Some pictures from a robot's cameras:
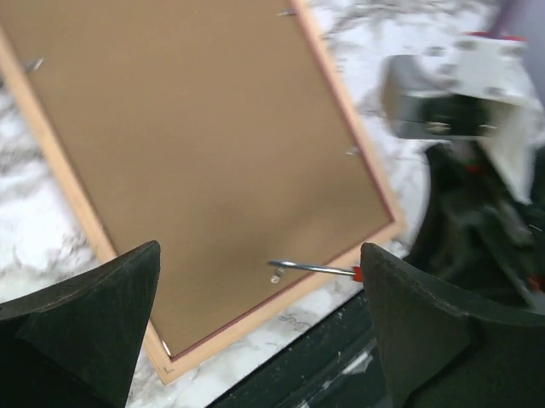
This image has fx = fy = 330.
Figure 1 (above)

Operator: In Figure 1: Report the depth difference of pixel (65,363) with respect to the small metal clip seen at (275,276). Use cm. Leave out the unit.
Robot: -28.8
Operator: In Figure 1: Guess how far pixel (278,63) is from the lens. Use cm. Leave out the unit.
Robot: 40.3
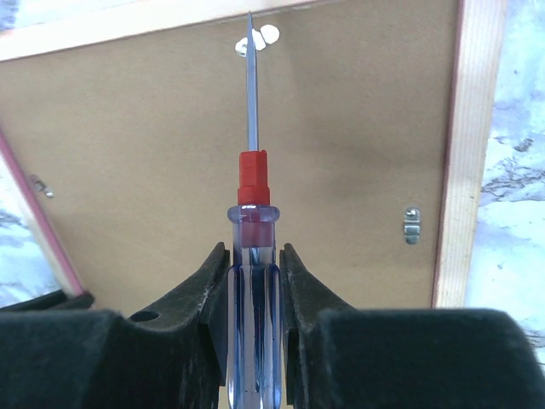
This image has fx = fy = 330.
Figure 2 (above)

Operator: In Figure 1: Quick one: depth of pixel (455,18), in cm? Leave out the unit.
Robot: 54.5
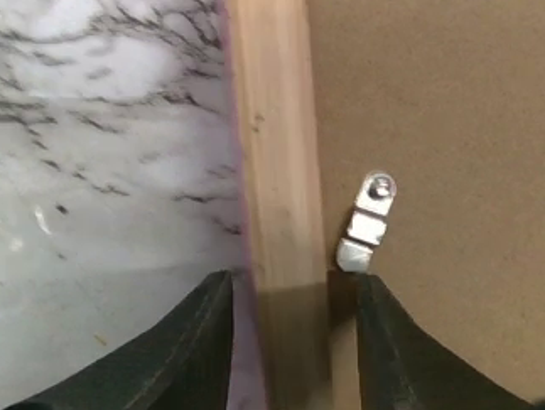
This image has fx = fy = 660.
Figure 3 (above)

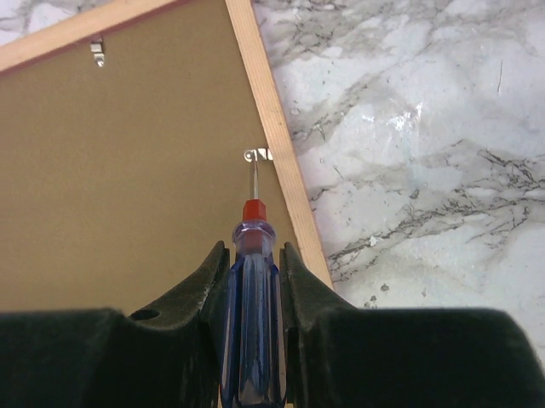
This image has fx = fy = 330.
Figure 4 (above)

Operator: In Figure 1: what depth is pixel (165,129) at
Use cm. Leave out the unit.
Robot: 34.5
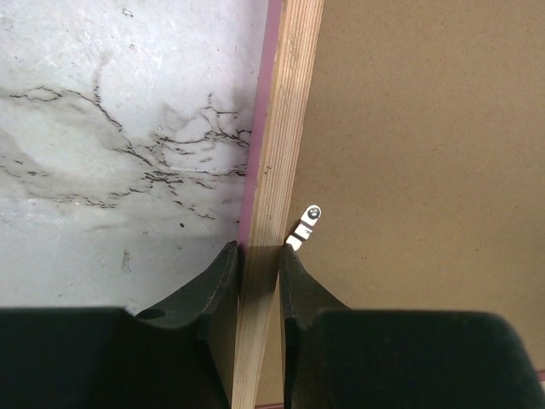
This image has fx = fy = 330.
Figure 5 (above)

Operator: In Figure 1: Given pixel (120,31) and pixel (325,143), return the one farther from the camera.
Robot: pixel (325,143)
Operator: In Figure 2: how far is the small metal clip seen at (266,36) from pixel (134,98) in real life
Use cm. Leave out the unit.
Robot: 9.4
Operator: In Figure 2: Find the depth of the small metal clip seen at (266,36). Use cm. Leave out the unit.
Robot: 16.8
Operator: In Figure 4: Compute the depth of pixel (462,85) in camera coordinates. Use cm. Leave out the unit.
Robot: 22.0
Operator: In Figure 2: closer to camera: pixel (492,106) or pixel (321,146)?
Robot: pixel (492,106)
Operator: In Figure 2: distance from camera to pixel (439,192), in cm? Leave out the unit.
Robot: 17.9
